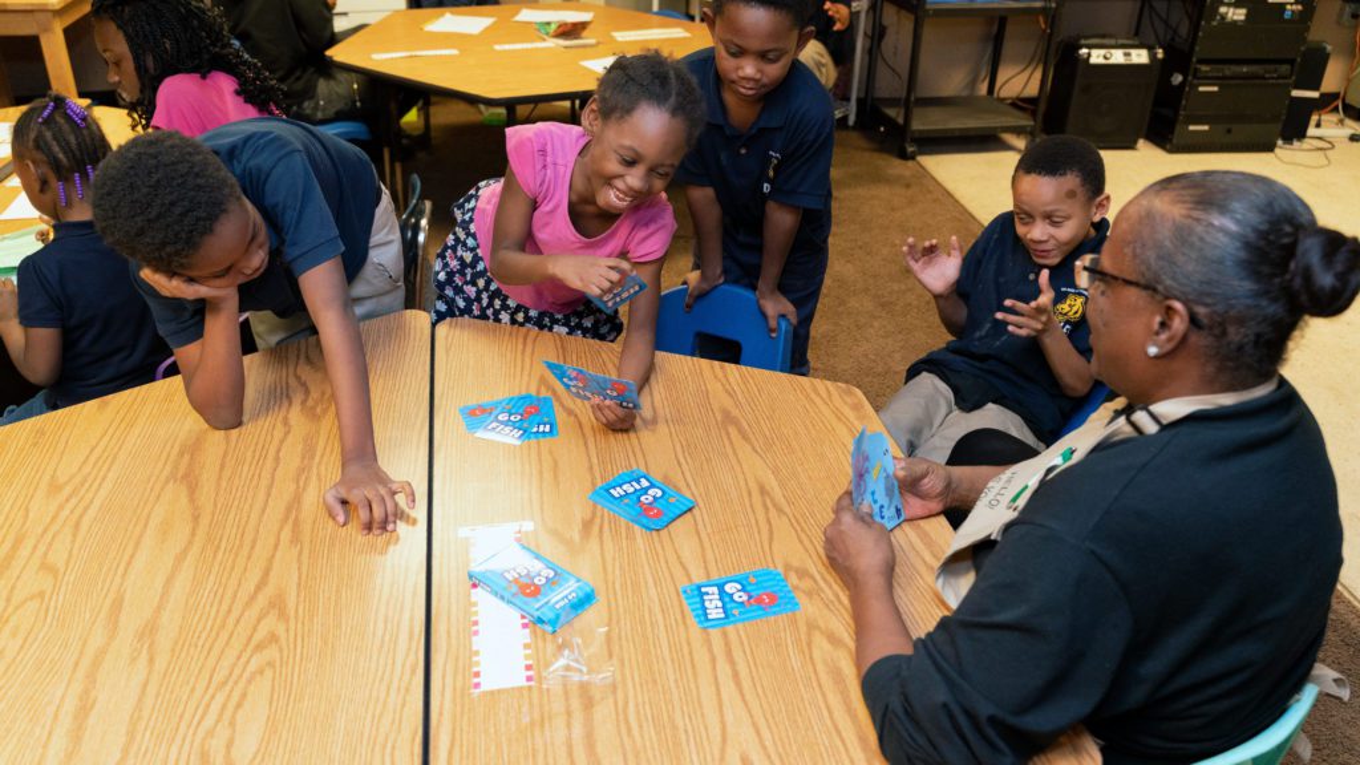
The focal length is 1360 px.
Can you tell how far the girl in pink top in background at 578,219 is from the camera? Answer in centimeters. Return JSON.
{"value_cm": 174.8}

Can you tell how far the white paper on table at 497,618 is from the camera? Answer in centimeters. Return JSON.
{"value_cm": 122.5}

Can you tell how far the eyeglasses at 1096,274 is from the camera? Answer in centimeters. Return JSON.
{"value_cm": 113.9}

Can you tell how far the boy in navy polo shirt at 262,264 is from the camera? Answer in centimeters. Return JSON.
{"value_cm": 145.8}

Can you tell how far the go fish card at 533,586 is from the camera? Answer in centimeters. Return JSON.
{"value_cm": 125.0}

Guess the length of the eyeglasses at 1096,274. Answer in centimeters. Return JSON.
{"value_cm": 12.2}

